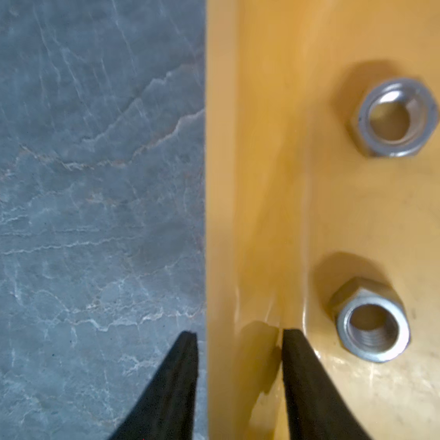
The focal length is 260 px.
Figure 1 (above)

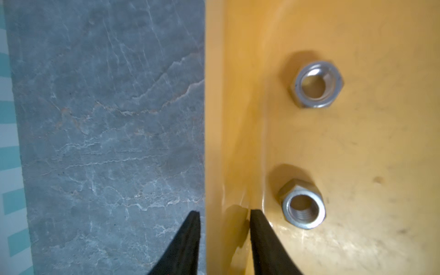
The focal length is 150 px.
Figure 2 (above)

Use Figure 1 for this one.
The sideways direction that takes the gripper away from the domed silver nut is left.
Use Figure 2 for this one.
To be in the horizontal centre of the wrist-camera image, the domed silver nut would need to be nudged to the left.
